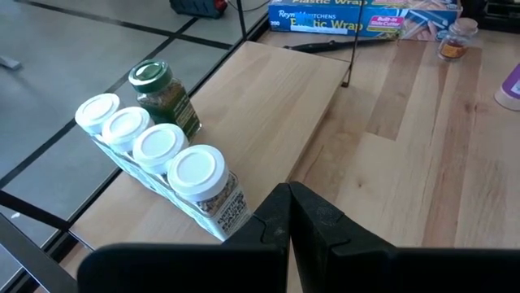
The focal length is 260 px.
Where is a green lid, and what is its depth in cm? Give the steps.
Pixel: (150, 76)
Edges: (133, 85), (168, 67)
Apparent span = √((168 - 133)² + (85 - 67)²) = 39 px
Physical span ≈ 4.1 cm
Distance = focal length × physical span / apparent span = 260 × 4.1 / 39 = 27.3 cm
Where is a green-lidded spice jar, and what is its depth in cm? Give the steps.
Pixel: (163, 98)
Edges: (139, 64), (193, 138)
Apparent span = √((193 - 139)² + (138 - 64)²) = 92 px
Physical span ≈ 10.9 cm
Distance = focal length × physical span / apparent span = 260 × 10.9 / 92 = 30.8 cm
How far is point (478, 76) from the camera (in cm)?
42.3
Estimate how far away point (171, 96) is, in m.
0.296
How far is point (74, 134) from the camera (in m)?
1.631
